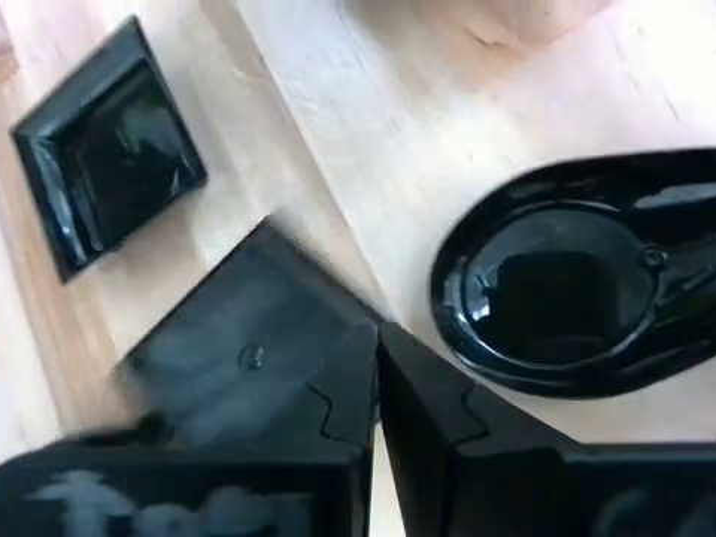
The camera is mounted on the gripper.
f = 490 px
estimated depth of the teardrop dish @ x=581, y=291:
11cm.
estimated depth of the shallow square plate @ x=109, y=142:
15cm.
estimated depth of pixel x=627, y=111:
11cm.
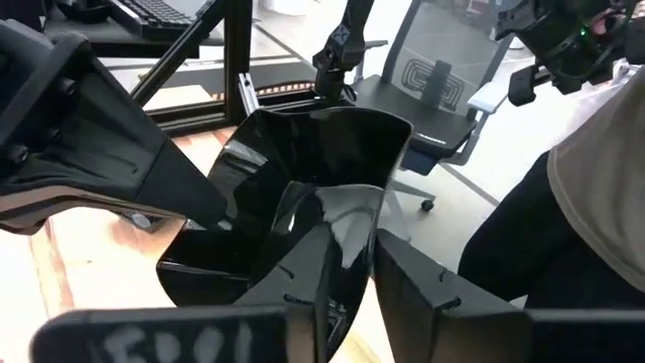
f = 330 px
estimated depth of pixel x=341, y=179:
16cm.
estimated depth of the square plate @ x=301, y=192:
16cm.
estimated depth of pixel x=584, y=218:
64cm.
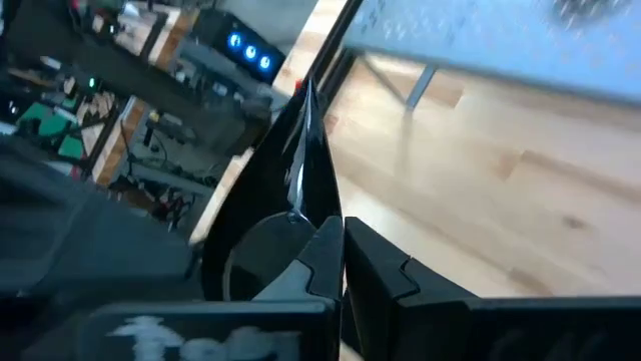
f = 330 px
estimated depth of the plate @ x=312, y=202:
13cm.
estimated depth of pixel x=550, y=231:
30cm.
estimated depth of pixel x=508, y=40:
22cm.
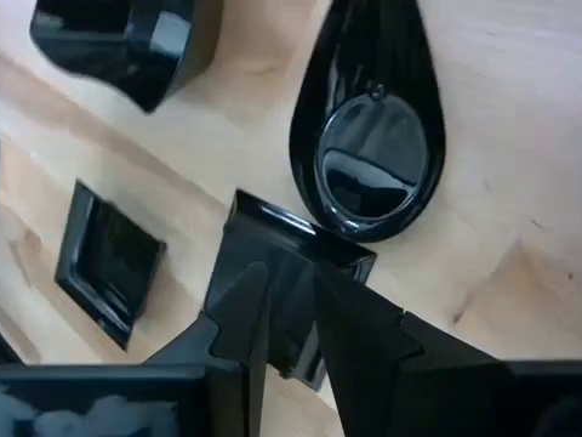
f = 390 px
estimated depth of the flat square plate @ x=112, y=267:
19cm.
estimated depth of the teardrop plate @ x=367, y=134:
13cm.
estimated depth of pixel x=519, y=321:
12cm.
